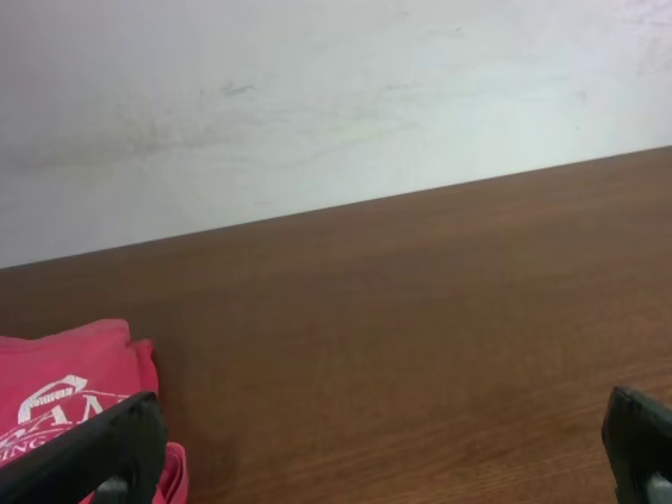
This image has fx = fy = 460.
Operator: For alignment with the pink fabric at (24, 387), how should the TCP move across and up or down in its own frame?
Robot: Left by 9.5 inches and down by 5.5 inches
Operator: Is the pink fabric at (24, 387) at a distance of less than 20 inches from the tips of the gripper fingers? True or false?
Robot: True
